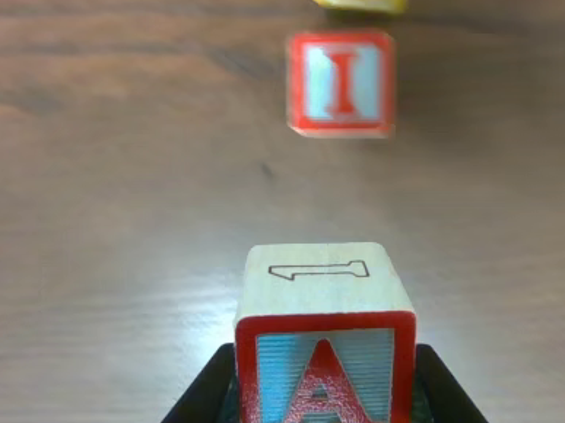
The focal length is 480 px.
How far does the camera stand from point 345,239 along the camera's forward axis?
17.7 centimetres

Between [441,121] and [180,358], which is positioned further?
[180,358]

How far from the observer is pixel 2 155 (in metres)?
0.195

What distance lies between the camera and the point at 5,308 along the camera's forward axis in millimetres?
204

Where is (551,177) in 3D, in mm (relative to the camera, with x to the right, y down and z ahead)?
(96, -12, 161)

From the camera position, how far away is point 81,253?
195 millimetres

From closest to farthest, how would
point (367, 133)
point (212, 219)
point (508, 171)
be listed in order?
point (367, 133) → point (508, 171) → point (212, 219)

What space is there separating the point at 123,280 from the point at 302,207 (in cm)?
7.8

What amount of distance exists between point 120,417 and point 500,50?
206mm

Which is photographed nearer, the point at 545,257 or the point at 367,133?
the point at 367,133

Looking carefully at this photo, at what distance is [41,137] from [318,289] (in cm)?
15.3

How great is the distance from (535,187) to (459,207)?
1.09 inches

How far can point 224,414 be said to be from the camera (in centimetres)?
6.7

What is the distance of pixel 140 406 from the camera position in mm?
200

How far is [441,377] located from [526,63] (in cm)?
12.8

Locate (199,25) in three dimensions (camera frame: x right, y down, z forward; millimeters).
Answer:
(-30, -68, 175)

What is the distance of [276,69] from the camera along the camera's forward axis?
17.2cm

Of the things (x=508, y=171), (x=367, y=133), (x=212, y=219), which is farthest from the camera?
(x=212, y=219)

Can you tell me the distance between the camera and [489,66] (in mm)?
160

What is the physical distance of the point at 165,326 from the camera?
7.62 inches

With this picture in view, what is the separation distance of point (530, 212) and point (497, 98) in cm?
4.3

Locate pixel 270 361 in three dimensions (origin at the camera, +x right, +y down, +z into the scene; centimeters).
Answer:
(-0.2, 2.4, 7.6)

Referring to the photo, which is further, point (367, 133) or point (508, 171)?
point (508, 171)
